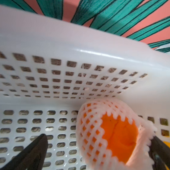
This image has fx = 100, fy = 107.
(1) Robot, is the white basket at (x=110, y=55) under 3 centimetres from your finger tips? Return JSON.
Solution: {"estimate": false}
